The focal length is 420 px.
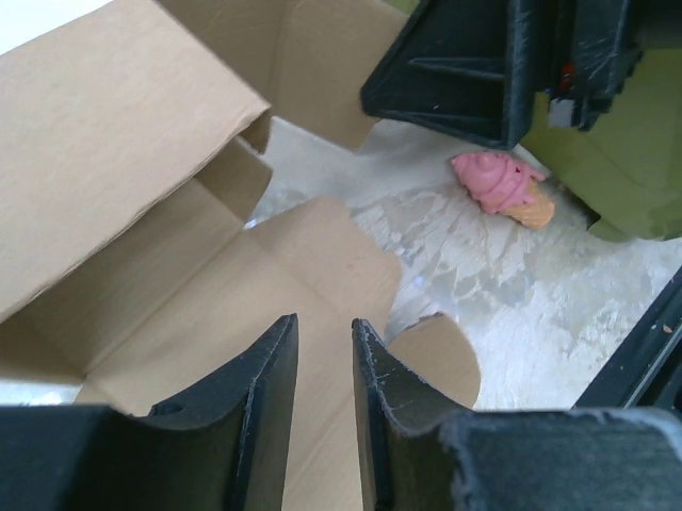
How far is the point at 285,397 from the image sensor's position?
0.116 meters

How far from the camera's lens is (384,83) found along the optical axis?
0.176 metres

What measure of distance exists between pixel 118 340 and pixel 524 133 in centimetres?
19.1

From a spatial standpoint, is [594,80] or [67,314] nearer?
[594,80]

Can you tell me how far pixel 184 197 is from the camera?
0.220m

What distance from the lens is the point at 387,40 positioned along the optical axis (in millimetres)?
187

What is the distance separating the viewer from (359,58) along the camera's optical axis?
197 millimetres

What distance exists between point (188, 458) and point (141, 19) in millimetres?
138

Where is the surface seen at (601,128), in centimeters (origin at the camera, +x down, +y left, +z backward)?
(-7.7, -14.9, -24.1)

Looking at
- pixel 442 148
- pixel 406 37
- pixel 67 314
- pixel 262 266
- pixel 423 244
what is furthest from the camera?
pixel 442 148

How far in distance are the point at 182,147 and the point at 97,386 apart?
0.404ft

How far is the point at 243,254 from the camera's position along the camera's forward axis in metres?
0.221

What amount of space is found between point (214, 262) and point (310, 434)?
0.100 m

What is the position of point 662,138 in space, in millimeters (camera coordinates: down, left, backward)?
(-66, -173, -226)

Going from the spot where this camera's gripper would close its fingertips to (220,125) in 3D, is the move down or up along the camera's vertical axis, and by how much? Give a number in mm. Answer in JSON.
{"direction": "up", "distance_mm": 66}

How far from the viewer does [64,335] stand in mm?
183

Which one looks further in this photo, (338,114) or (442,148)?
(442,148)

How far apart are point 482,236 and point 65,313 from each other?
24.0 centimetres

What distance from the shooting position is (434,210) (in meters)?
0.272

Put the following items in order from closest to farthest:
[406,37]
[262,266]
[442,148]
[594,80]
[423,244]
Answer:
[594,80]
[406,37]
[262,266]
[423,244]
[442,148]

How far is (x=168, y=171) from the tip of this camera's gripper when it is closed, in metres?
0.072

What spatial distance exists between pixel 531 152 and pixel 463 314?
12.6 centimetres

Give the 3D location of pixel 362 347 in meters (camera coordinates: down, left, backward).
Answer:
(0.024, -0.004, -0.112)

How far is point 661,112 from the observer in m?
0.215

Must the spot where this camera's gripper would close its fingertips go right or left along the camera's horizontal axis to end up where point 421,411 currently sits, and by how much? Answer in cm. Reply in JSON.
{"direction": "right", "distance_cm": 2.1}

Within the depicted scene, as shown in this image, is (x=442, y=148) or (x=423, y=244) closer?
(x=423, y=244)

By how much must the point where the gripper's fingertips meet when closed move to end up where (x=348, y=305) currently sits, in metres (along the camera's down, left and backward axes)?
(0.001, -0.009, -0.084)
